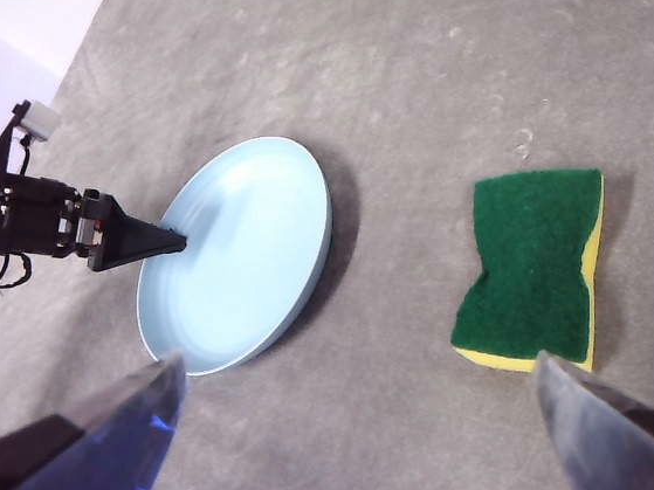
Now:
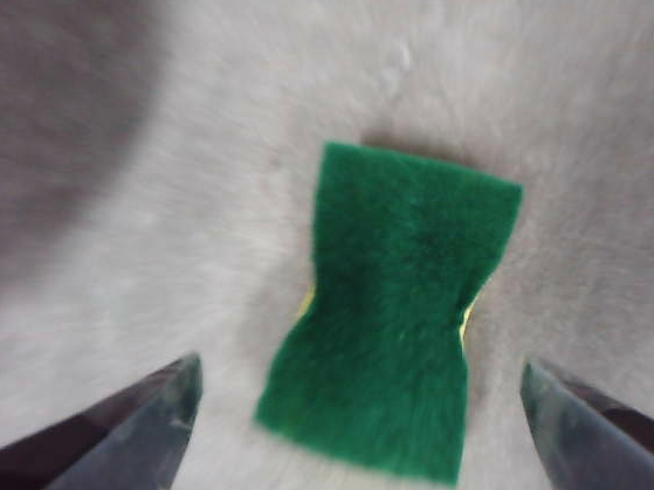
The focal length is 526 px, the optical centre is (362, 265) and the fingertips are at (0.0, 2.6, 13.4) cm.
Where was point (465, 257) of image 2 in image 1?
[568, 220]
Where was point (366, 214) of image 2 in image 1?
[500, 211]
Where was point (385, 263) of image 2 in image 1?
[516, 236]
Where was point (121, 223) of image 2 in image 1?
[377, 271]
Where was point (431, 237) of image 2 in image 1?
[542, 212]
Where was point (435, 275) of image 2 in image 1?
[550, 234]
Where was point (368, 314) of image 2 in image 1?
[510, 268]
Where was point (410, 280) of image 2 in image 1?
[533, 240]
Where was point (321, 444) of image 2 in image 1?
[492, 348]
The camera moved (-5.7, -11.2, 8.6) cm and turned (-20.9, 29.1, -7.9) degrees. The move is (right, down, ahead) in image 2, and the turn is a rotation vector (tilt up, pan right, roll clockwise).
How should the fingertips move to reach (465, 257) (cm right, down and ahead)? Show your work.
In image 1: (568, 220)
Lens distortion: small
With the camera's turn undone = (568, 220) rotated by (20.9, -29.1, 7.9) degrees = (313, 30)
Parallax in y = 30 − 257 = -227 px
Pixels from centre = 30 − 265 = -235 px
Depth = (focal length × move down − pixels from centre × move ahead) ÷ parallax = (526 × (-11.2) − (-235) × 8.6) ÷ (-227) = (-5891.2 − (-2021)) ÷ (-227) = -3870.2 ÷ (-227) = 17.0 cm
Right of the camera = (x − centre x) × depth ÷ focal length = (465 − 362) × 17.0 ÷ 526 = 3.3 cm
Down from the camera = (y − centre y) × depth ÷ focal length = (257 − 265) × 17.0 ÷ 526 = -0.3 cm
Offset = (right, down, depth) − fingertips = (3.3, -0.3, 17.0) − (0.0, 2.6, 13.4) = (3.3, -2.9, 3.6) cm
Would closing now pinch that exact spot? no
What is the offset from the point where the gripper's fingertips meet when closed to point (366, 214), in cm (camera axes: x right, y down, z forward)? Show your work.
In image 1: (500, 211)
Lens distortion: small
With the camera's turn undone = (500, 211) rotated by (20.9, -29.1, 7.9) degrees = (246, 0)
Parallax in y = 0 − 214 = -214 px
Pixels from centre = 0 − 265 = -265 px
Depth = (focal length × move down − pixels from centre × move ahead) ÷ parallax = (526 × (-11.2) − (-265) × 8.6) ÷ (-214) = (-5891.2 − (-2279)) ÷ (-214) = -3612.2 ÷ (-214) = 16.9 cm
Right of the camera = (x − centre x) × depth ÷ focal length = (366 − 362) × 16.9 ÷ 526 = 0.1 cm
Down from the camera = (y − centre y) × depth ÷ focal length = (214 − 265) × 16.9 ÷ 526 = -1.6 cm
Offset = (right, down, depth) − fingertips = (0.1, -1.6, 16.9) − (0.0, 2.6, 13.4) = (0.1, -4.2, 3.5) cm
Would closing now pinch that exact spot? no
